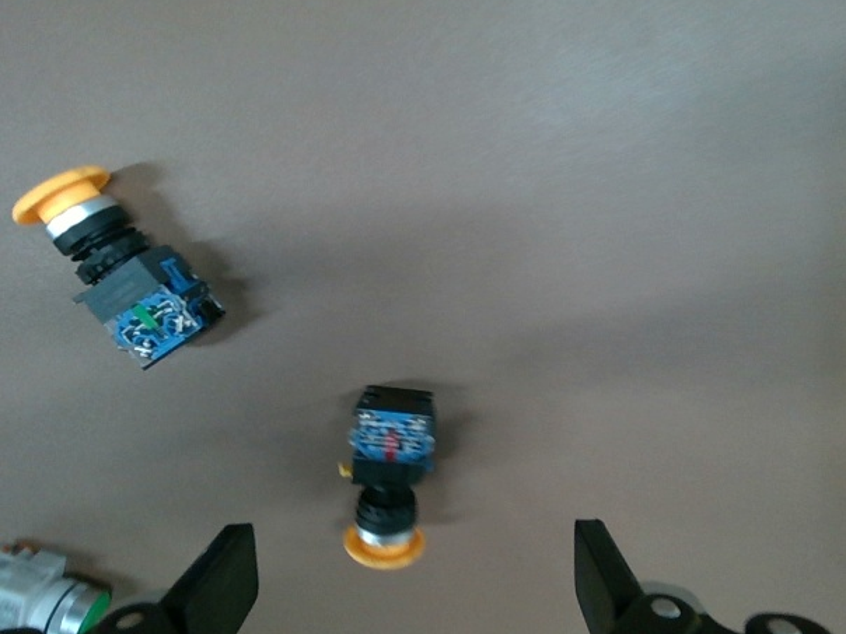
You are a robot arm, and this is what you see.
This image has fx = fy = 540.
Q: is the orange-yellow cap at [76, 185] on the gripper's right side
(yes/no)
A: No
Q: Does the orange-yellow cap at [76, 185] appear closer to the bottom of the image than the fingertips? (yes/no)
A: No
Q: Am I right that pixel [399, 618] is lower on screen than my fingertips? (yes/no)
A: Yes
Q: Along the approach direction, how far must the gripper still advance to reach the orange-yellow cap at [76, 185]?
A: 6.2 centimeters
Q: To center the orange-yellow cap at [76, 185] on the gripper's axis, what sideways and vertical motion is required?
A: Left by 13.6 centimeters, then up by 11.2 centimeters
